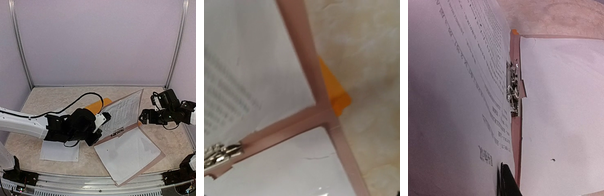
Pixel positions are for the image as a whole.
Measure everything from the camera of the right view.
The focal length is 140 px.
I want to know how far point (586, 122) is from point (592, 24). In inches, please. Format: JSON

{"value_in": 10.3}

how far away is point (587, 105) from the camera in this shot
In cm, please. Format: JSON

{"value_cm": 22.2}

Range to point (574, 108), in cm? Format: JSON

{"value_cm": 22.4}

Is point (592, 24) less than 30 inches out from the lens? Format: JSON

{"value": true}

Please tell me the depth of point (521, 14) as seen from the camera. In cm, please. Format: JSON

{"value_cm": 33.5}

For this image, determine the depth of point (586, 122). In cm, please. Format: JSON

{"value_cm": 21.1}

